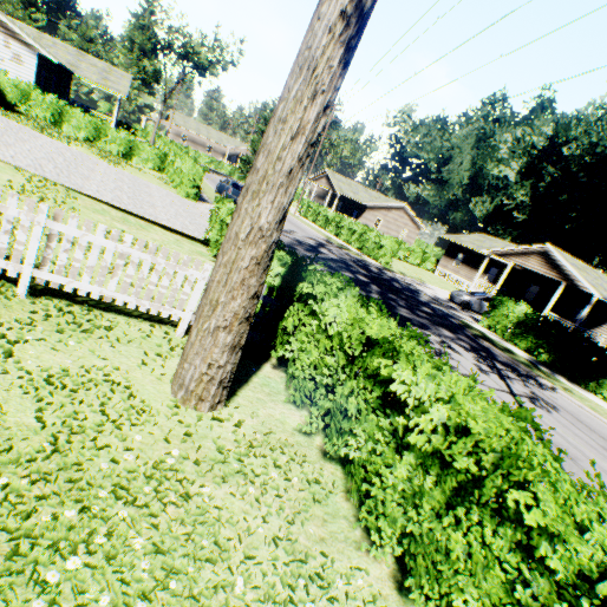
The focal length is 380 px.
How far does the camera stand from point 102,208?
12745 millimetres

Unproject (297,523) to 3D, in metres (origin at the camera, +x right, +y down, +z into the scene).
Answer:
(-0.07, 2.50, 4.11)

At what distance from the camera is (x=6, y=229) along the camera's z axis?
557 cm

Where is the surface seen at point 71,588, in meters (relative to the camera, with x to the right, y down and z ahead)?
(-1.73, 2.14, 2.71)

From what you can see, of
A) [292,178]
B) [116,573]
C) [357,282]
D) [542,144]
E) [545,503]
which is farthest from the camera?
[542,144]

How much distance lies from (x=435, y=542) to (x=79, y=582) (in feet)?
9.67

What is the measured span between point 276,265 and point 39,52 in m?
30.9

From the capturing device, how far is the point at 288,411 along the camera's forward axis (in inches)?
243

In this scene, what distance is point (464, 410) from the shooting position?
11.9 ft

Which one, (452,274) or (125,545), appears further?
(452,274)

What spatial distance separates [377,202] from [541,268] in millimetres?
26725

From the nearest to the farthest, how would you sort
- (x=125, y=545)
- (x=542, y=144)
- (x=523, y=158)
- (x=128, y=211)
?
1. (x=125, y=545)
2. (x=128, y=211)
3. (x=542, y=144)
4. (x=523, y=158)

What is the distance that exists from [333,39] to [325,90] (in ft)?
1.56

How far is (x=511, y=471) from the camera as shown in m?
2.98

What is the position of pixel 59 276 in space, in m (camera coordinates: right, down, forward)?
(-3.81, -0.39, 6.01)

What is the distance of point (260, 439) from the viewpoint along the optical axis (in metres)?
5.23

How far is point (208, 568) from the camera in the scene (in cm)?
328

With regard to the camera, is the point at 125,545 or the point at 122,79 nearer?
the point at 125,545

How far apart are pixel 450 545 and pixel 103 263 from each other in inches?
241

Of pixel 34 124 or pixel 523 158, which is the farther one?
pixel 523 158

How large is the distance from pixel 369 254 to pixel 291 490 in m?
31.4

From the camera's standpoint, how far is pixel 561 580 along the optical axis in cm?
256

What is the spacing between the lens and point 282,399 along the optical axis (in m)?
6.45
